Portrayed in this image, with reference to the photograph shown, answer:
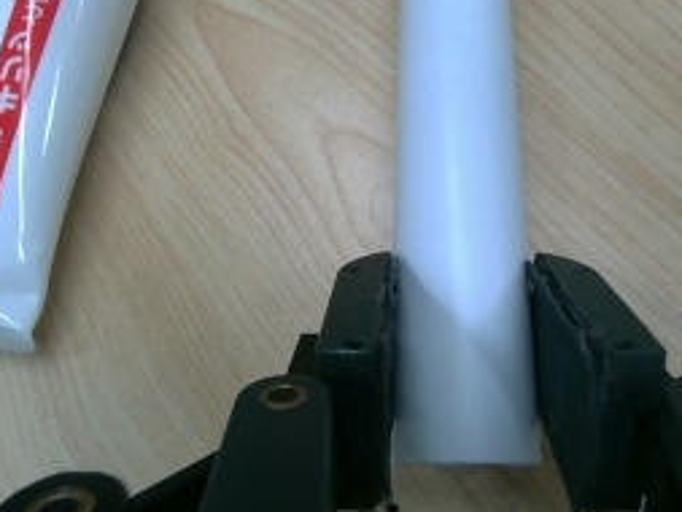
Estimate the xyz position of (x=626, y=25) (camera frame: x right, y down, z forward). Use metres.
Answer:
(0.068, -0.055, 0.133)

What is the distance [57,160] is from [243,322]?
2.10 inches

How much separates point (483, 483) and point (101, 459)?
0.246ft

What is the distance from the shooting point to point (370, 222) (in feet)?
0.420

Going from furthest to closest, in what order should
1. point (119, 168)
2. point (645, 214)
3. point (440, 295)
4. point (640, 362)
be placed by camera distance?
1. point (119, 168)
2. point (645, 214)
3. point (440, 295)
4. point (640, 362)

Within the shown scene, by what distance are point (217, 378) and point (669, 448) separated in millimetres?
87

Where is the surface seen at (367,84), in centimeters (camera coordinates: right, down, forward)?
(0.7, -4.1, 14.1)

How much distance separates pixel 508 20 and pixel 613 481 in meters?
0.086

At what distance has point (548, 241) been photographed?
0.118 m

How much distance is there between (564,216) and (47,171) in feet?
0.360

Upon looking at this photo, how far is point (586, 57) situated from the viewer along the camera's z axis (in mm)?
132

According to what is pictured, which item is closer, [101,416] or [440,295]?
[440,295]

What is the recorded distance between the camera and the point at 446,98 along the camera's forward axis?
0.098 meters

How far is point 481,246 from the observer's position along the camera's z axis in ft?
0.295

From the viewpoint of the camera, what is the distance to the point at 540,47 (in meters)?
0.136

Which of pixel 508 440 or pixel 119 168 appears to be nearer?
pixel 508 440

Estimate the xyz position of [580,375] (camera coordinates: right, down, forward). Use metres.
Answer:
(0.030, 0.015, 0.071)

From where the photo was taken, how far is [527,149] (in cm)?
12.7

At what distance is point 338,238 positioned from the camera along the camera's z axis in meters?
0.128

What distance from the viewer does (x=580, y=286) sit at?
0.266 feet

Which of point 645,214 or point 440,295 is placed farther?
point 645,214

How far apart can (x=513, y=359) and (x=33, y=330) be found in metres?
0.104

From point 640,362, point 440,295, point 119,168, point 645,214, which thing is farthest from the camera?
point 119,168
